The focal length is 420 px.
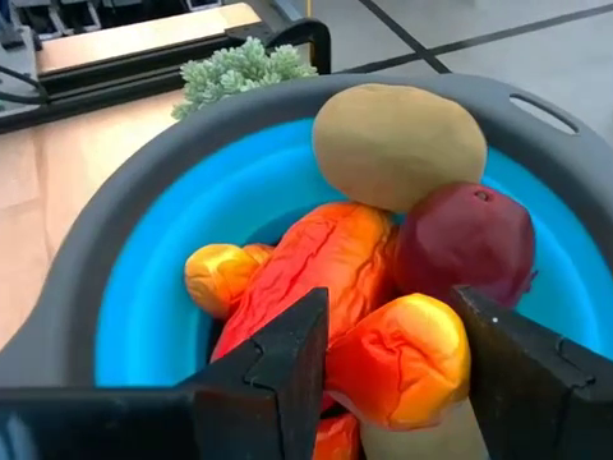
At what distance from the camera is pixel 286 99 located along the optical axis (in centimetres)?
18.6

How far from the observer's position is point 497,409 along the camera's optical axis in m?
0.075

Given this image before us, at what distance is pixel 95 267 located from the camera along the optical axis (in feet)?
0.455

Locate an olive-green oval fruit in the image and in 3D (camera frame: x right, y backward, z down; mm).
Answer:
[399, 145], at (34, -147, -31)

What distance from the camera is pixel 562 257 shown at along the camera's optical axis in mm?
158

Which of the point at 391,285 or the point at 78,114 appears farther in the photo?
the point at 78,114

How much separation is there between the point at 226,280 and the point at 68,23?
85.55 inches

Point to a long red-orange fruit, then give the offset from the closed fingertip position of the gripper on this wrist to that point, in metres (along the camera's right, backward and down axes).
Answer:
[308, 276], offset (-0.021, -0.046, -0.002)

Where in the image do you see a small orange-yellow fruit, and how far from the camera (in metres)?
(221,271), 0.164 metres

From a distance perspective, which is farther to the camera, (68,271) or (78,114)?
(78,114)

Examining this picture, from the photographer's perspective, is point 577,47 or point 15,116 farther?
point 577,47

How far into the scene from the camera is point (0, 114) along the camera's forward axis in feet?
1.606

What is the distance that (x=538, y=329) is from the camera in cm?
7.3

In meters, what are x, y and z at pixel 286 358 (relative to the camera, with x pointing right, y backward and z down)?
(-0.003, -0.067, 0.021)

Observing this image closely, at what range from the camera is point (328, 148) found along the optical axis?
168 millimetres

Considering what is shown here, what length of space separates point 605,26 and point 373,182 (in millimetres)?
2965

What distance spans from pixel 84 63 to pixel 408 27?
213.2 cm

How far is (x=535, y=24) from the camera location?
2268 mm

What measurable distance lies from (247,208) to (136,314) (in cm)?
6.8

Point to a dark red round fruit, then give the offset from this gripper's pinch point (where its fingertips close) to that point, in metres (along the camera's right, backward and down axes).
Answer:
[468, 243], offset (0.027, -0.011, -0.015)

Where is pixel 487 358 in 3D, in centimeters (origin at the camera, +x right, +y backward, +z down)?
(3.6, -7.9, 2.6)
